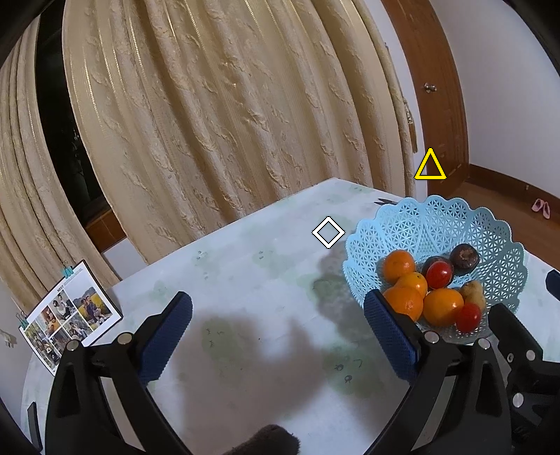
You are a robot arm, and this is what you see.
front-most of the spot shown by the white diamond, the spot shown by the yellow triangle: spot shown by the white diamond
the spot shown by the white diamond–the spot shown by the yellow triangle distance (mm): 1380
